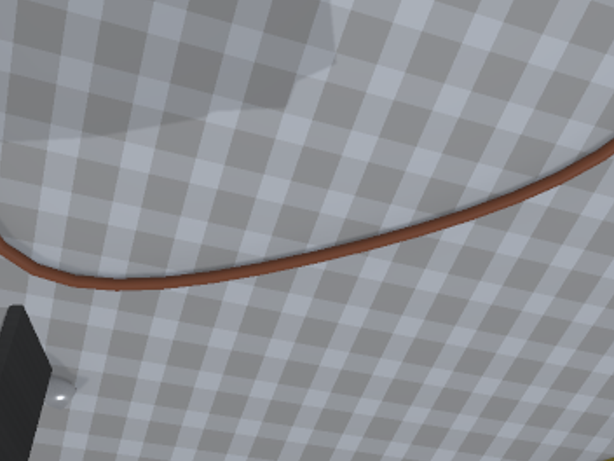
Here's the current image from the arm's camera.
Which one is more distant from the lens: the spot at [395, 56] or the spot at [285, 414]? spot at [285, 414]
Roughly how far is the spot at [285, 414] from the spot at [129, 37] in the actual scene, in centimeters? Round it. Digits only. 15
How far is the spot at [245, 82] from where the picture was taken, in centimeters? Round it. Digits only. 19
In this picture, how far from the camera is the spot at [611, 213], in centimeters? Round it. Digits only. 23
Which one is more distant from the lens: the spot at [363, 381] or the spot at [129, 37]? spot at [363, 381]
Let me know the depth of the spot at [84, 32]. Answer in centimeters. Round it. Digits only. 18
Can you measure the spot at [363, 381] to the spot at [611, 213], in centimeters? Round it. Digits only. 10
